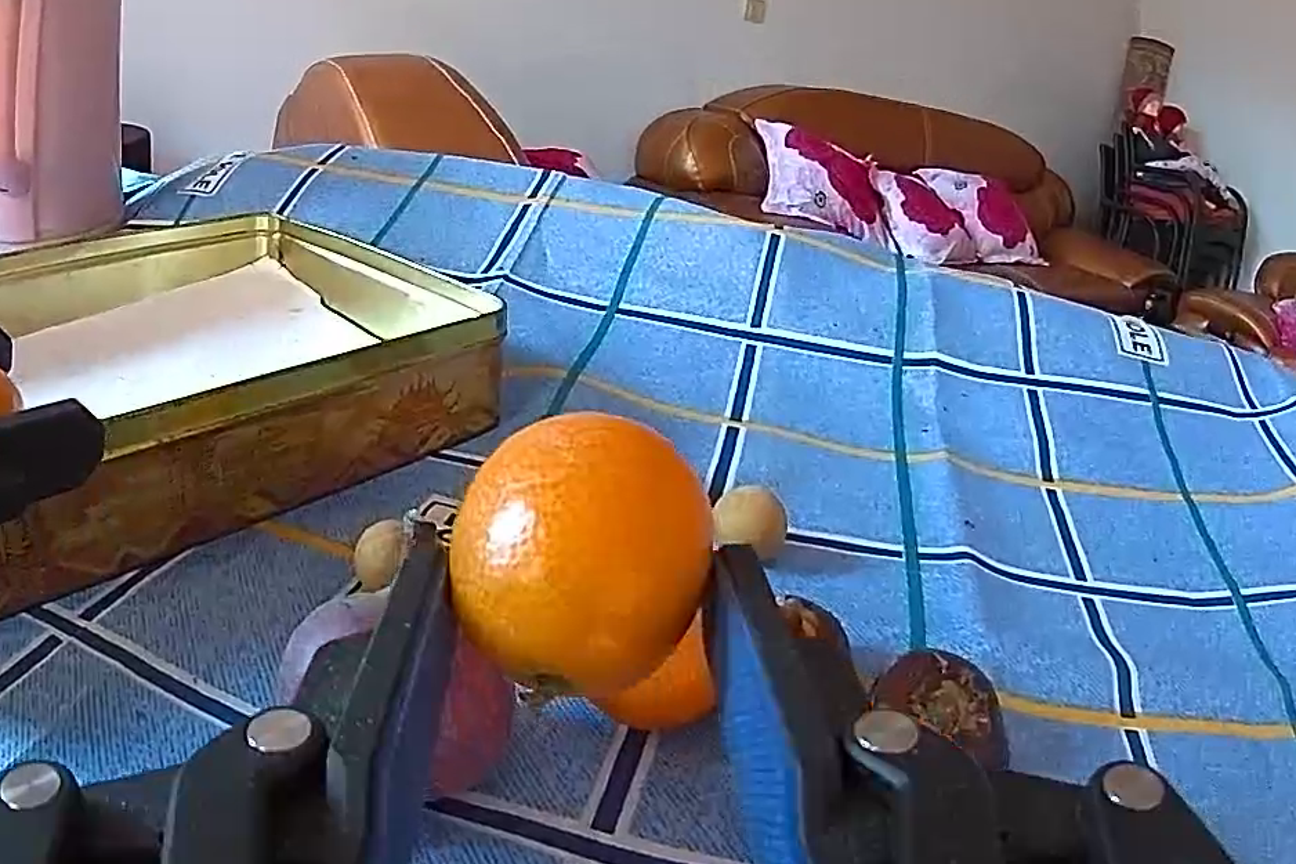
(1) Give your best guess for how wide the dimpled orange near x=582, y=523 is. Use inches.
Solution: About 1.3 inches.
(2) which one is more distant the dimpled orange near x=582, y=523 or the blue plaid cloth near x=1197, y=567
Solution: The blue plaid cloth.
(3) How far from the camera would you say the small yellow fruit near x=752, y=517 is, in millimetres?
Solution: About 277 millimetres.
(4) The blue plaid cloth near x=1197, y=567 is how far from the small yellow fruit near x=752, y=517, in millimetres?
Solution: About 208 millimetres.
